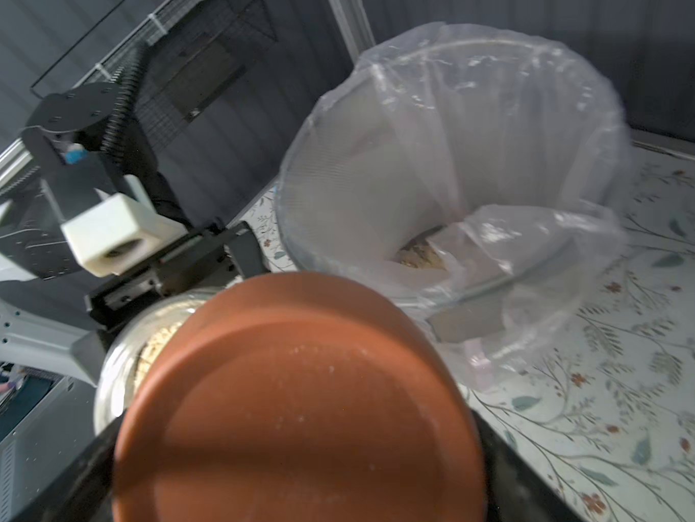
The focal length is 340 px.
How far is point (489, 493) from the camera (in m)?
0.077
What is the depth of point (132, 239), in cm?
16.4
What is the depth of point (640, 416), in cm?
34.2
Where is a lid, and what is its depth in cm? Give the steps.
Pixel: (299, 426)
Endpoints: (128, 408), (467, 408)
Size in pixels = 467 - 128 = 339 px
Physical size ~ 7.1 cm
Distance from the camera = focal length * physical size / size in pixels = 340 * 7.1 / 339 = 7.1 cm
